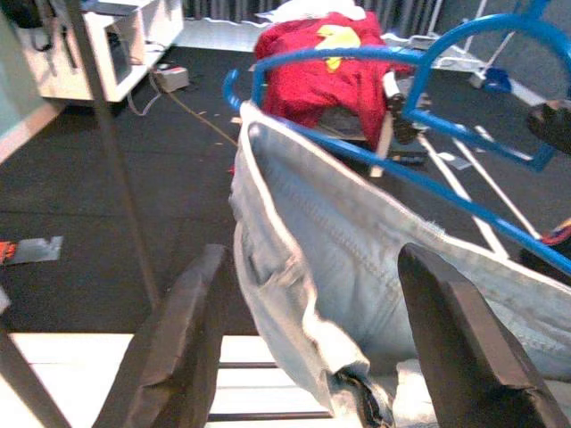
Determine the distance from the point at (355, 104) to the point at (61, 251). Give it in mm. Roughly is fine. Digits only.
=> 1039
how far is it the point at (303, 154) to the point at (341, 90)
Give it in mm. Roughly is fine. Digits only.
=> 1060
Find the depth of the point at (304, 13). Give it in mm. Roughly is fine. Digits only.
=> 1587
Farther one, the point at (339, 102) or the point at (532, 390)?
=> point at (339, 102)
Please tell me the depth of the point at (355, 104) as seen from the camera. Give it in mm. Roughly is fine. Digits only.
=> 1204
Tell me how far into the scene the point at (303, 154) sits, measured from the camera. Give it in mm. Roughly is fine. Digits only.
=> 235
What's the depth of the point at (61, 251) in this frame, in mm? Roughly is fine. Digits only.
=> 1107
